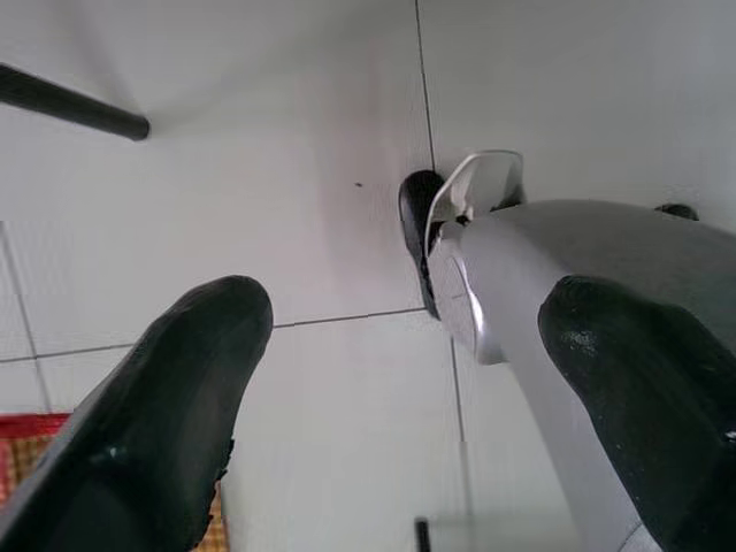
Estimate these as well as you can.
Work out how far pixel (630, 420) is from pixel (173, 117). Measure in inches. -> 24.4 in.
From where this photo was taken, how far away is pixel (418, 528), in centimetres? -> 68.6 cm.
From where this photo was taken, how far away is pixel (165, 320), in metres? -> 0.074 m.
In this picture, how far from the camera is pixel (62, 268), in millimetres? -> 627 mm.
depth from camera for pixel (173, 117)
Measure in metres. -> 0.577 m.
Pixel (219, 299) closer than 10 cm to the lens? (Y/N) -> Y.
